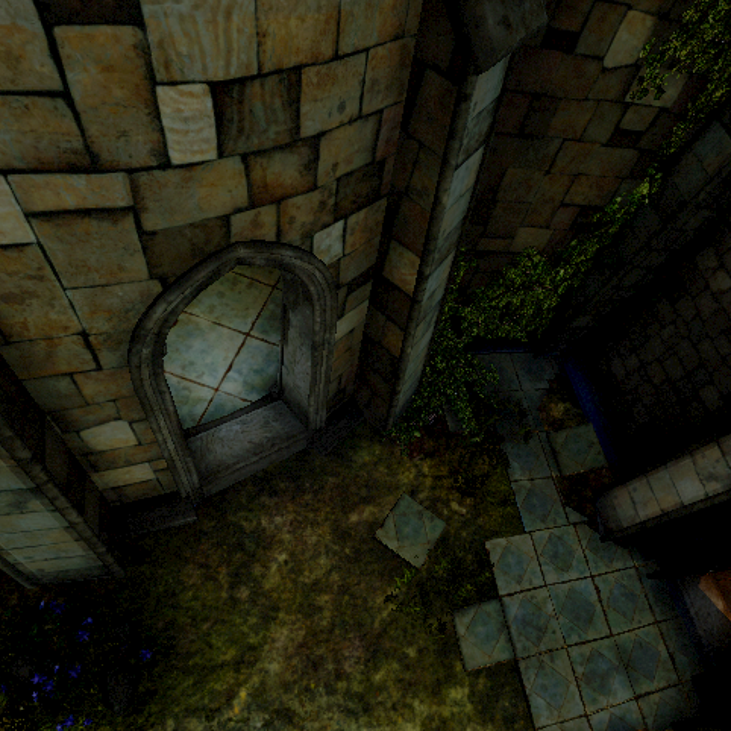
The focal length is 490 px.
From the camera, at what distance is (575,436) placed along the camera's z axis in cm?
780

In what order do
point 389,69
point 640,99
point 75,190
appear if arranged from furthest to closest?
point 640,99, point 389,69, point 75,190

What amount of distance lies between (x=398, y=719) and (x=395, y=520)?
2.41m

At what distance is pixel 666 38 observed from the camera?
5.23m

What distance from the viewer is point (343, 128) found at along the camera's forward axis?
3665 millimetres

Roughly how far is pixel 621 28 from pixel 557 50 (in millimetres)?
676

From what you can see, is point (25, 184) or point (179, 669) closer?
point (25, 184)

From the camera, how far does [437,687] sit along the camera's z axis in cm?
590

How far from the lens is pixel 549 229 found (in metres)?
7.10

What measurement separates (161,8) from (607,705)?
26.9 feet

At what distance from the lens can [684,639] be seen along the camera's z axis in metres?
6.53

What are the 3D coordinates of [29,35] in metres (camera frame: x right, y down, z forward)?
(-1.46, -1.44, 2.39)

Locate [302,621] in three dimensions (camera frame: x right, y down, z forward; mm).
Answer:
(-804, 3327, 6147)

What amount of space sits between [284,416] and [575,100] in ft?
17.9

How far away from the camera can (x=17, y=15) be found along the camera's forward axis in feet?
7.63

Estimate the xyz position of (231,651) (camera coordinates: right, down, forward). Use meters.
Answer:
(-1.61, 3.47, 5.77)

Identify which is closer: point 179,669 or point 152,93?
point 152,93

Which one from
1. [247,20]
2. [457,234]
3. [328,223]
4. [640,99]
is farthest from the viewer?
[640,99]

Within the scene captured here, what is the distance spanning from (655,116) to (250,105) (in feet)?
17.5

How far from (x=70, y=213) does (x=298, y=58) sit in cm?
161

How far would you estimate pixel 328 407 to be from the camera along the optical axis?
7.11 metres

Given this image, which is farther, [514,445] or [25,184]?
[514,445]

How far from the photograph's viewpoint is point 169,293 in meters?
3.73
